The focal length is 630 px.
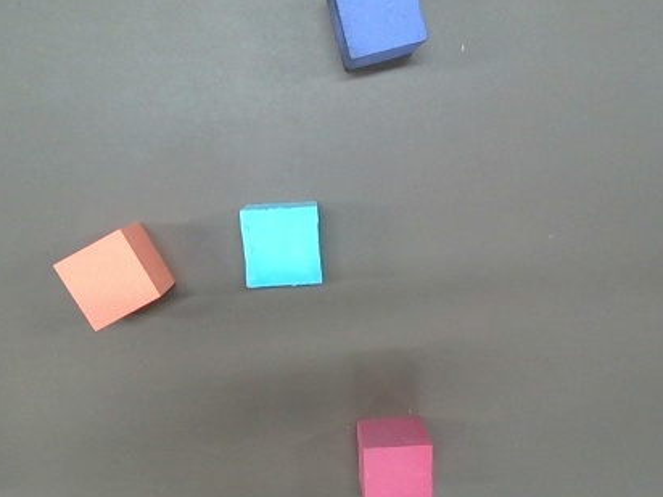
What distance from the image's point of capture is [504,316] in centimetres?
56.0

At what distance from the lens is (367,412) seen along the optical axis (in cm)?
56.7

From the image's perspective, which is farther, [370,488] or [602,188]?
[602,188]

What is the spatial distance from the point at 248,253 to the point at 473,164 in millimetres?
208

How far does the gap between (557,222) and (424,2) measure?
0.717 feet

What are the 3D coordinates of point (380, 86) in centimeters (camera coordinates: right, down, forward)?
(4.1, -13.4, 52.4)

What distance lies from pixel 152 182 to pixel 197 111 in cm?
7.0

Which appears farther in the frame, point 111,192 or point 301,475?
point 301,475

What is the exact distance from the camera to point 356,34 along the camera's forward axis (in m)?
0.46

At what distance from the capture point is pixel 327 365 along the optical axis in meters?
0.56

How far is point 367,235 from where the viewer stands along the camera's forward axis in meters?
0.54

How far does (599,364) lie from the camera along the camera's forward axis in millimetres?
573

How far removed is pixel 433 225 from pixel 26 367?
37.7 cm

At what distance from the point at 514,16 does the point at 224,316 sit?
34.9 centimetres

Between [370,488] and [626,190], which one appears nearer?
[370,488]

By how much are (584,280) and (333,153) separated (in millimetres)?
253

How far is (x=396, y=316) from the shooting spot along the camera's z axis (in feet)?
1.82

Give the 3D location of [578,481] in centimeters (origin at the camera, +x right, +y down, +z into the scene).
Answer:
(24.0, 22.7, 59.0)

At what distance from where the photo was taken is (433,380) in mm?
565

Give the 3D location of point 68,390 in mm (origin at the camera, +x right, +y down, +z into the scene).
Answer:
(-234, 126, 546)

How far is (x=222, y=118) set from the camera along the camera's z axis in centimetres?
52.0
